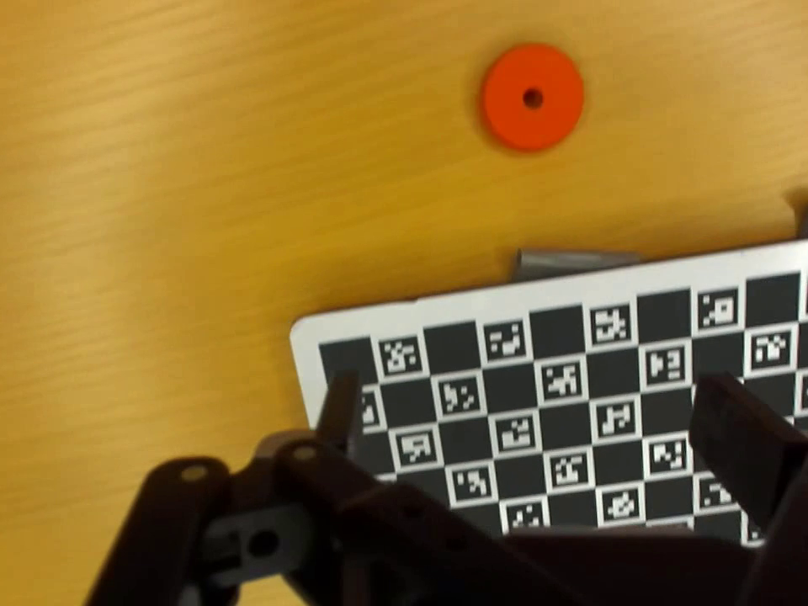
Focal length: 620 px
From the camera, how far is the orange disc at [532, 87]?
22 cm
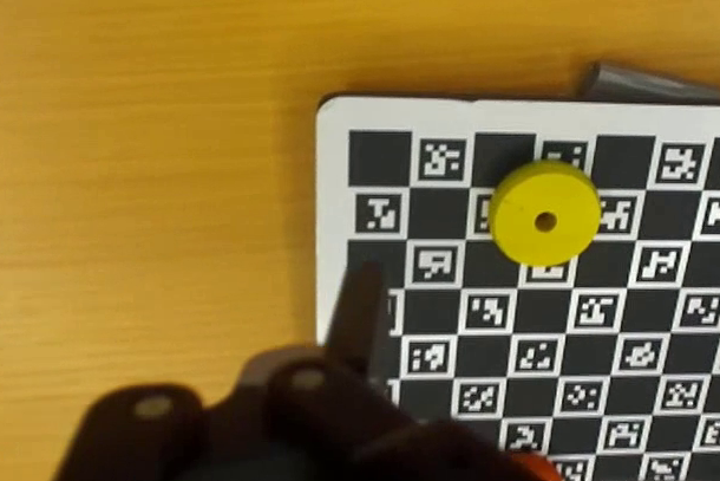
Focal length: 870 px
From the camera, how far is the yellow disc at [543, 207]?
28 cm
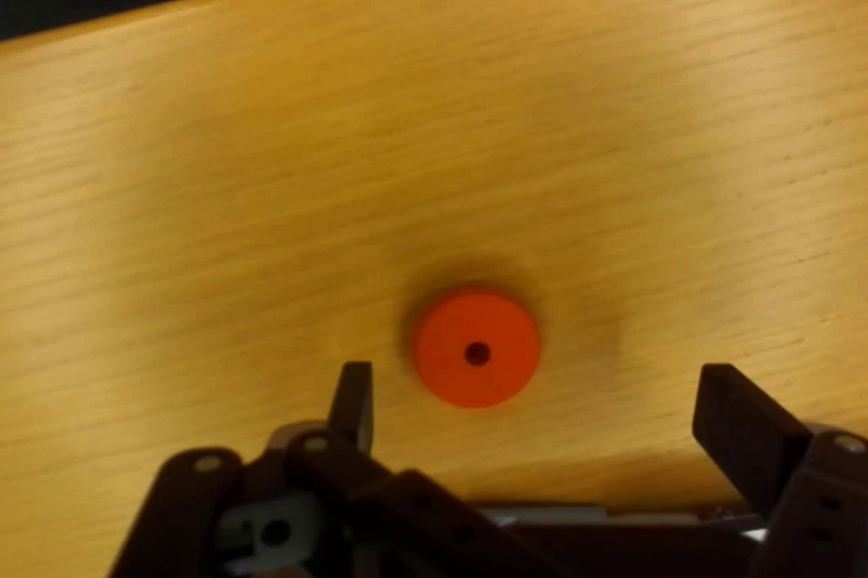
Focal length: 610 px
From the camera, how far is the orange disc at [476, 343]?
17 cm
